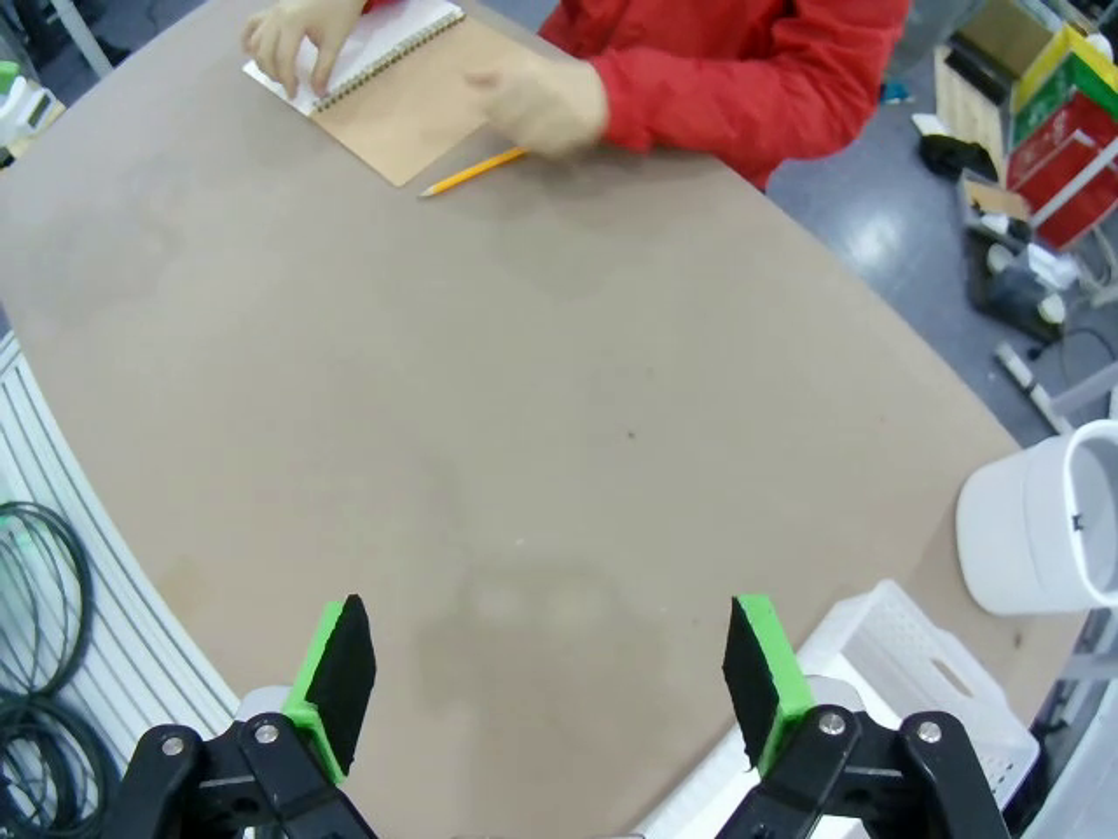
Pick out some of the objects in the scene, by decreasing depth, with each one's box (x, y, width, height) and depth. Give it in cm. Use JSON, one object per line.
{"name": "cardboard box", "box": [957, 0, 96, 79], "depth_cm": 170.5}
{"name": "cardboard box", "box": [959, 171, 72, 51], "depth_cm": 159.4}
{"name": "white plastic basket", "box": [798, 580, 241, 228], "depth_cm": 41.1}
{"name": "white cylindrical container", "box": [956, 420, 162, 195], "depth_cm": 34.8}

